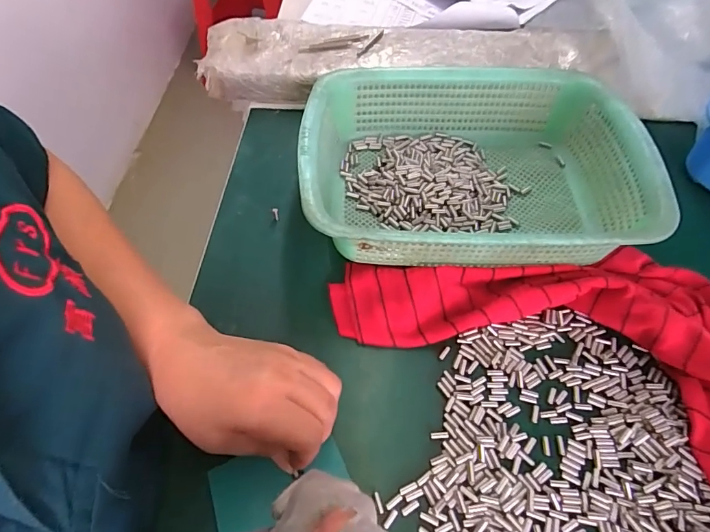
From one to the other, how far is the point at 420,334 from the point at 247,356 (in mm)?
143

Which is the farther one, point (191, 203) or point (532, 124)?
point (191, 203)

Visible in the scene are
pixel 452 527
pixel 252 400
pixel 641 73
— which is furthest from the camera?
pixel 641 73

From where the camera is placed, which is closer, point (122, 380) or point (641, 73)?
point (122, 380)

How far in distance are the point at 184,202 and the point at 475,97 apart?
1.465 meters

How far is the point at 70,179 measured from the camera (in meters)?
0.349

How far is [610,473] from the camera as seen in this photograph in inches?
12.25

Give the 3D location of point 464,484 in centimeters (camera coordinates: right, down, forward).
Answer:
(7.6, 15.3, 30.5)

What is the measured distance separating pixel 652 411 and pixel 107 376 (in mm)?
370

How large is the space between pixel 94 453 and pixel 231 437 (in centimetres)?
9.3

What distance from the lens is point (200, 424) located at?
272mm

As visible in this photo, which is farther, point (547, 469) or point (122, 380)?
point (547, 469)

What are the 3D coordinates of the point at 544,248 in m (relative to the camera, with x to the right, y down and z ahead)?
(0.152, -0.014, 0.350)

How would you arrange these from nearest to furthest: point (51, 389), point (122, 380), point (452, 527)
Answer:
1. point (51, 389)
2. point (122, 380)
3. point (452, 527)

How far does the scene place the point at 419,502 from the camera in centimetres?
30.0

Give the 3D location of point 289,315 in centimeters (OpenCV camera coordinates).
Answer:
(-5.7, 4.3, 38.1)

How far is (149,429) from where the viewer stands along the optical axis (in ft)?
0.885

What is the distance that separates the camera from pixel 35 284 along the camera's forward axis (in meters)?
0.189

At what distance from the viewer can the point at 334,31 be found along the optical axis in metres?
0.526

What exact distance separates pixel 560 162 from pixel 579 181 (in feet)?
0.098

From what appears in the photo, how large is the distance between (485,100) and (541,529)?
388 mm

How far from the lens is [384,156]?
1.487 ft

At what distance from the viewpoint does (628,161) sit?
0.389 meters
